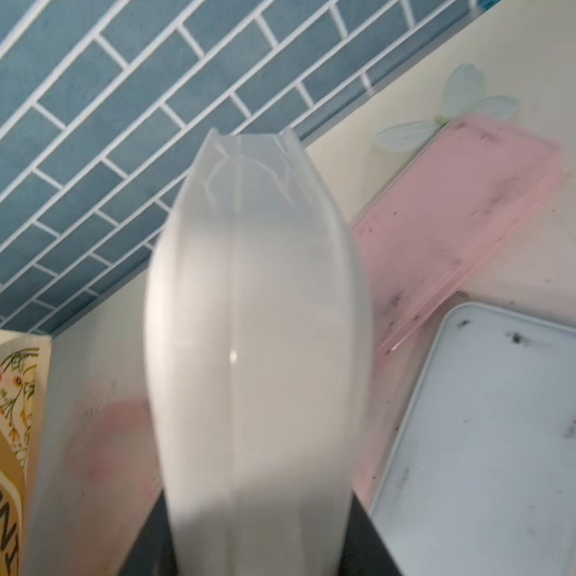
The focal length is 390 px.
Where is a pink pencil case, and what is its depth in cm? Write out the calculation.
Pixel: (483, 176)
Opposite edges: (396, 177), (480, 263)
Span in pixels = sqrt((480 - 396)^2 + (263 - 177)^2) = 120 px
Physical span: about 8.9 cm
Depth = focal length * physical span / span in pixels = 390 * 8.9 / 120 = 28.9 cm
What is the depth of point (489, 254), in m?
0.276
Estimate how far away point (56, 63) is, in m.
0.378
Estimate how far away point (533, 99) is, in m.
0.317
